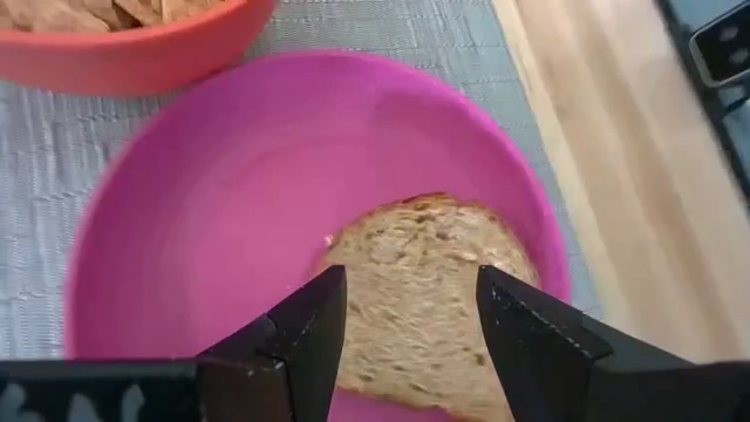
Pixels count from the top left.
<question>Does the direction the gripper faces take it within 10 millimetres of the toast slice at pixel 423,292? (Y/N)</question>
<answer>N</answer>
<question>How far forward of the tool tip is the toast slice at pixel 423,292, along the tool axis in millimetres? Just the number.</question>
<answer>38</answer>
